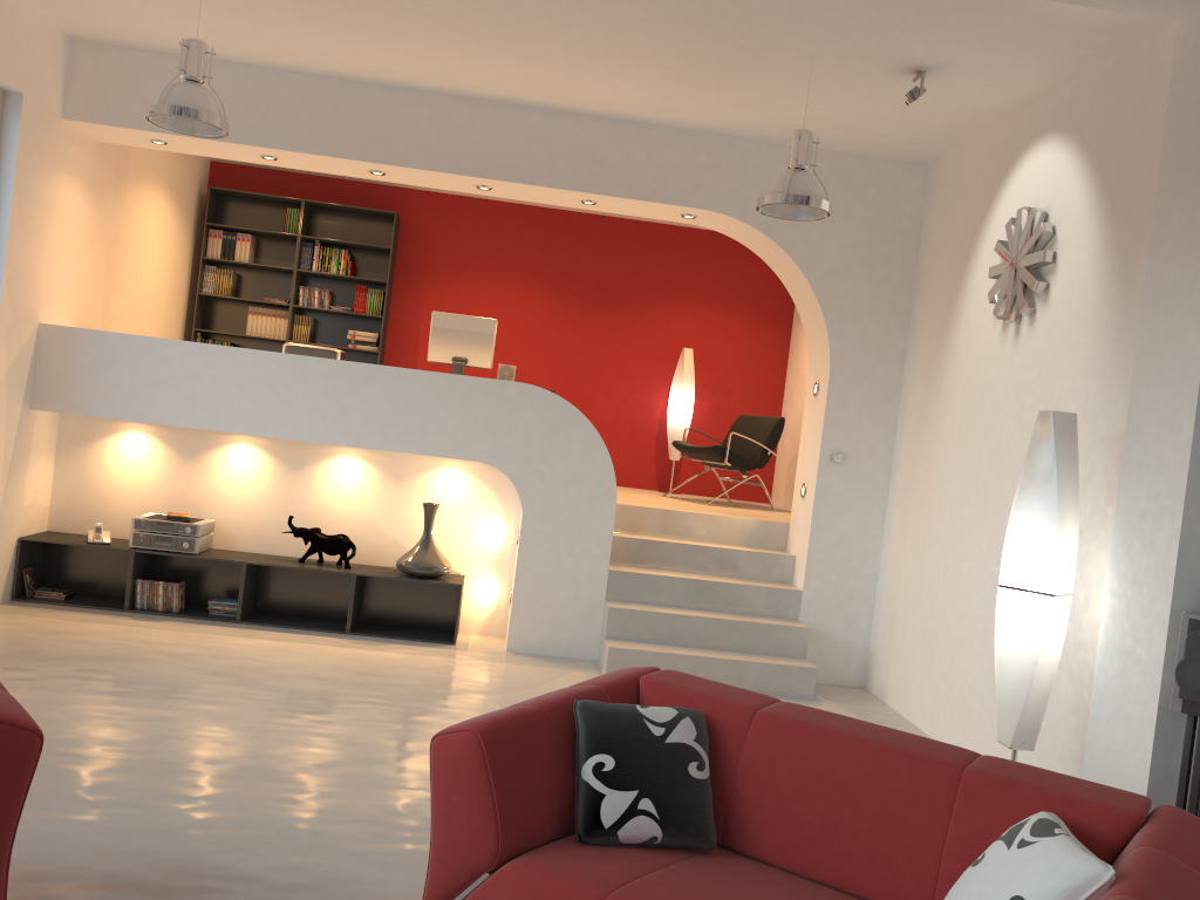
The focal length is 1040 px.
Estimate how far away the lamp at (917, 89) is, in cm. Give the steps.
Edges: (922, 68), (907, 106)
Actual size ~ 20.6 cm
Apparent size = sqrt((922 - 907)**2 + (106 - 68)**2) = 41 px
Depth = focal length * actual size / apparent size = 1040 * 20.6 / 41 = 522.5 cm
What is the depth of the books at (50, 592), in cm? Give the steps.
Edges: (34, 591), (71, 594)
Actual size ~ 24.1 cm
Apparent size = sqrt((71 - 34)**2 + (594 - 591)**2) = 37 px
Depth = focal length * actual size / apparent size = 1040 * 24.1 / 37 = 677.4 cm
